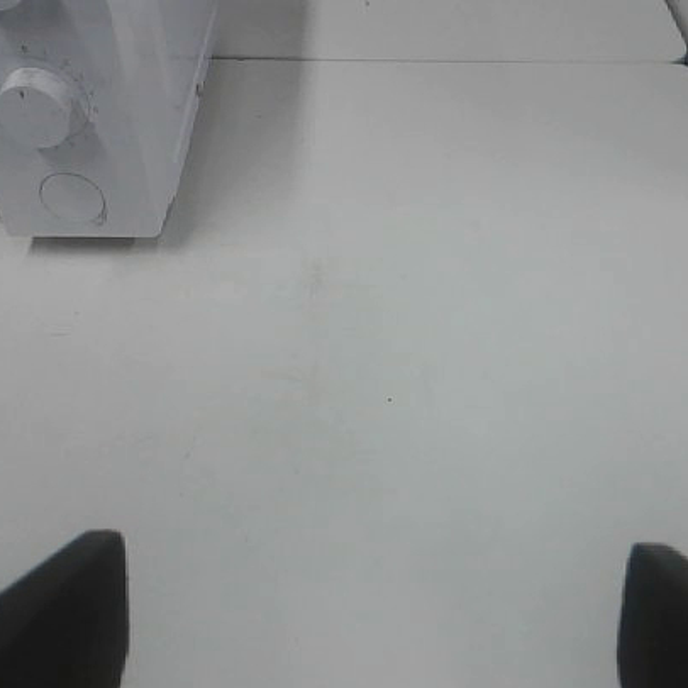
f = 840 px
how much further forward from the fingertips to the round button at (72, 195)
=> roughly 389 mm
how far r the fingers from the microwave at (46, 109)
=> roughly 386 mm
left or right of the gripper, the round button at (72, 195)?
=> left
